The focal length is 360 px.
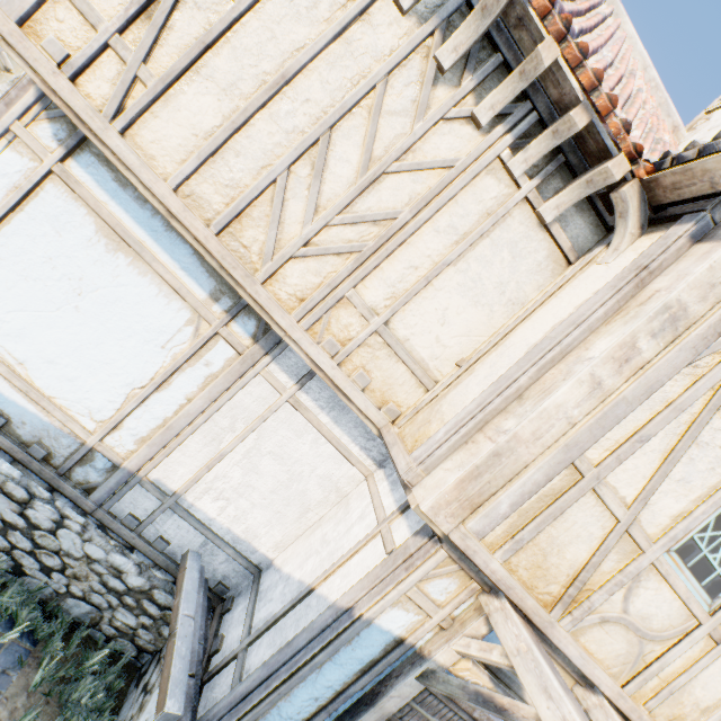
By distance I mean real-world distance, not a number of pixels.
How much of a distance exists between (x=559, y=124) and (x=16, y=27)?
4.03 metres

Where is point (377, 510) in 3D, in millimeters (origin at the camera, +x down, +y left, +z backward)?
(1497, -174, -3588)

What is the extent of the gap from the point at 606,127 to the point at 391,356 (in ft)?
8.15

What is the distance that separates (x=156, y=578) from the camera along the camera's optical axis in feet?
13.3

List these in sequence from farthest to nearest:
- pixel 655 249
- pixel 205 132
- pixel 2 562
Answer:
1. pixel 2 562
2. pixel 205 132
3. pixel 655 249

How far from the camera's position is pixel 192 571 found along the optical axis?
3.87 meters

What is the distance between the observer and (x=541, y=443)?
8.05 feet

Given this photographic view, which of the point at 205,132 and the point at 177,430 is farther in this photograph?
the point at 177,430

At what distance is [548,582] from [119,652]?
469 cm

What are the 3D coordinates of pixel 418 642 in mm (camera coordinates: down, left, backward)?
(2289, -471, -2924)

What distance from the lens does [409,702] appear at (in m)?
2.97

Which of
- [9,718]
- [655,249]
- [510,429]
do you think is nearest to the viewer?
[510,429]

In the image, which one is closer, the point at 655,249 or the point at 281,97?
the point at 655,249

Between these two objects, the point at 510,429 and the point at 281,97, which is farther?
the point at 281,97

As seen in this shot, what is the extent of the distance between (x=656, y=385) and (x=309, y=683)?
342 centimetres

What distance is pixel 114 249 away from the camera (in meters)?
3.46

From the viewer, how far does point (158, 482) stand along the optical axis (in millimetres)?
3982

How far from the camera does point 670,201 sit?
9.05 feet

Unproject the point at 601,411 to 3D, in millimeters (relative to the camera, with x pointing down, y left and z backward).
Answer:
(344, -1613, -2418)

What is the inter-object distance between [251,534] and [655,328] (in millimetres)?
4363

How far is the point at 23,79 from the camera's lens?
3096 mm

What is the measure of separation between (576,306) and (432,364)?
1277mm

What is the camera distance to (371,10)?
9.23 ft
